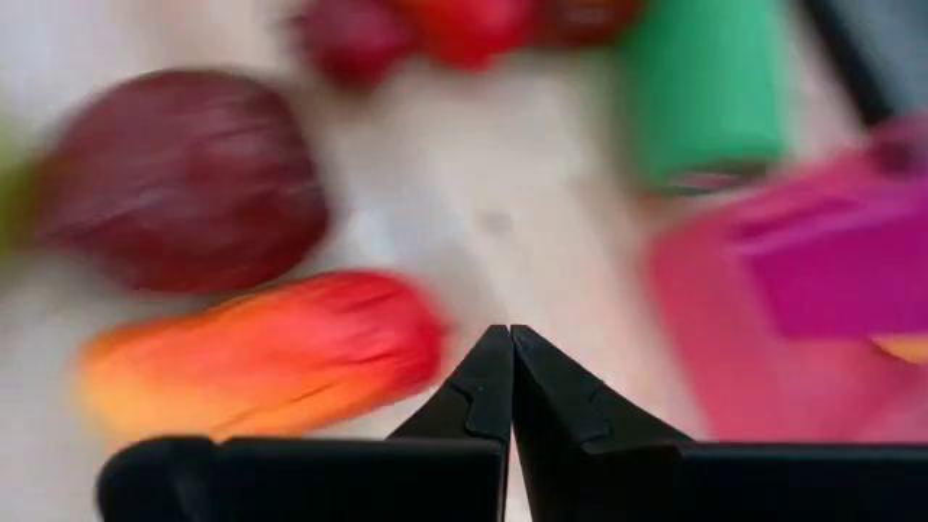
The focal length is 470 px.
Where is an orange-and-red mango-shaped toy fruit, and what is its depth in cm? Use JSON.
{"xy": [263, 355], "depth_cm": 14.4}
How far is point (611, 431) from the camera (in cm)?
5.9
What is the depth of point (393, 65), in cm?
20.5
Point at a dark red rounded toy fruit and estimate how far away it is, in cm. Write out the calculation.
Location: (181, 180)
Endpoints: (182, 70), (182, 293)
Size in the image = 293 - 70 = 223 px
Real size ~ 6.6 cm
Depth = focal length * real size / size in the image = 470 * 6.6 / 223 = 13.9 cm
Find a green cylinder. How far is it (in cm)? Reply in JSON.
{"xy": [709, 90], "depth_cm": 21.7}
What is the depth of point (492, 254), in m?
0.232
